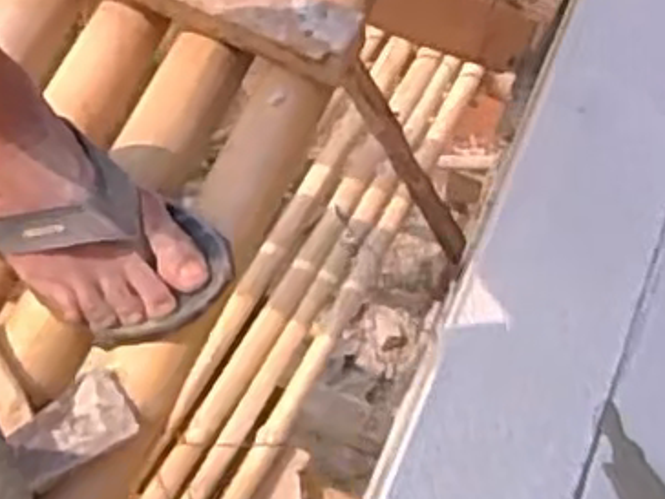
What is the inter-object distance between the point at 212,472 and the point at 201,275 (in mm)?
1545

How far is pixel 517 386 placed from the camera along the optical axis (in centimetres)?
49.0

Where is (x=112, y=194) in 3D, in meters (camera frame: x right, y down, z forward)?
(-0.147, -0.037, 0.752)

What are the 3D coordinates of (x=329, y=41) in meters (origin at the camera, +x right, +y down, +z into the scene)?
(-0.002, -0.152, 0.814)

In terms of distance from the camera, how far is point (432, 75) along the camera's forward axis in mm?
2671

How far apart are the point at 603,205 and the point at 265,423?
1823mm

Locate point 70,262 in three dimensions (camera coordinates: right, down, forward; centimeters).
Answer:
(-17.3, 0.8, 74.3)

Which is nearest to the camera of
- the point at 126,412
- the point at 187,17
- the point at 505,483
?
the point at 505,483

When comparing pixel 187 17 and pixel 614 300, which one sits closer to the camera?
pixel 614 300

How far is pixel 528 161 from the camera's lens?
542 mm

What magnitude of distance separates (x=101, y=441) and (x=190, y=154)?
0.23 meters

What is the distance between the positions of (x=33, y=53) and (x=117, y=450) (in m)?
0.33

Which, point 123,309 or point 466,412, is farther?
point 123,309

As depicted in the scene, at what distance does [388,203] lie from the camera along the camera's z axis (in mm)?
2496

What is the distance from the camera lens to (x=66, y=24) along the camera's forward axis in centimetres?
88.8

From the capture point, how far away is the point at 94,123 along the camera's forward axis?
0.83 metres

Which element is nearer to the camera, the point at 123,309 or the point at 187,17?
the point at 123,309

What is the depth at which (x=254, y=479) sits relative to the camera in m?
2.26

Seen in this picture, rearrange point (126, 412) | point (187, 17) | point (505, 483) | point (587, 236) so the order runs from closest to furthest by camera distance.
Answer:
point (505, 483), point (587, 236), point (126, 412), point (187, 17)

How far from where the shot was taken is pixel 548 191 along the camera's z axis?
1.741 feet

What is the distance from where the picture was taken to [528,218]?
52.5 cm

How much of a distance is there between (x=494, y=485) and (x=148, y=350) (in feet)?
1.17

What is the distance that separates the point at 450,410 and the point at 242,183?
389mm
